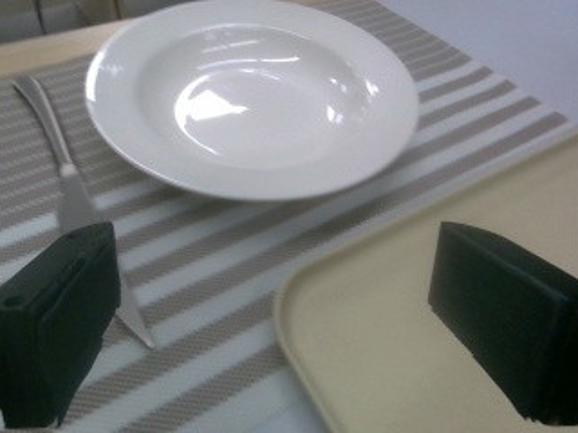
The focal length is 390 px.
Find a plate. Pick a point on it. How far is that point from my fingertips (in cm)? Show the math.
Where the fingertips would meet: pixel (270, 242), depth ≈ 11.4 cm
Plate: pixel (251, 96), depth ≈ 28.3 cm
Ahead = object depth - fingertip depth = 28.3 - 11.4 = 16.9 cm
Right of the fingertips ≈ 0.1 cm
Down from the fingertips ≈ -9.4 cm
Total distance = sqrt(ahead^2 + right^2 + down^2) = sqrt(16.9^2 + 0.1^2 + (-9.4)^2) = 19.3 cm
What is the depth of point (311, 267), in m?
0.199
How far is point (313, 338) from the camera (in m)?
0.183
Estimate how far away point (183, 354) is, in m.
0.177
